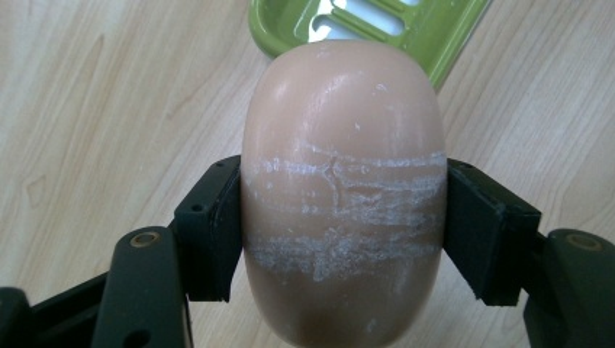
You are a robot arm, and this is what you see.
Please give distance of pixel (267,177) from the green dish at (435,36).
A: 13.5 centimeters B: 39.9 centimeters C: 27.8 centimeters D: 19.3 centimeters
A
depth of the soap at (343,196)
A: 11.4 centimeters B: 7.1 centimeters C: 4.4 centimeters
B
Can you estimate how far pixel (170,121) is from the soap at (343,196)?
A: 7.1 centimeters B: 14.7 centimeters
B
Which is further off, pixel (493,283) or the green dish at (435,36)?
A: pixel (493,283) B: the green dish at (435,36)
B
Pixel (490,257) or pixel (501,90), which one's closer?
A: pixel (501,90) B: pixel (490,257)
B
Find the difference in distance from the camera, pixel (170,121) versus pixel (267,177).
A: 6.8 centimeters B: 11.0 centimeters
B
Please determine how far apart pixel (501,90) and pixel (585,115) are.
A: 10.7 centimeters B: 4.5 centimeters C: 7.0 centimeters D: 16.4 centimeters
B
